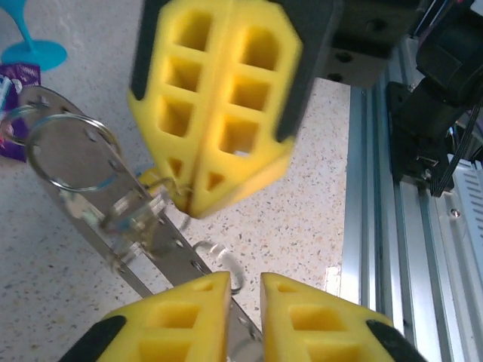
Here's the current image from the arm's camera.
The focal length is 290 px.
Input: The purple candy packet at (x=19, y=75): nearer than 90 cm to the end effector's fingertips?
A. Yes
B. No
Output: A.
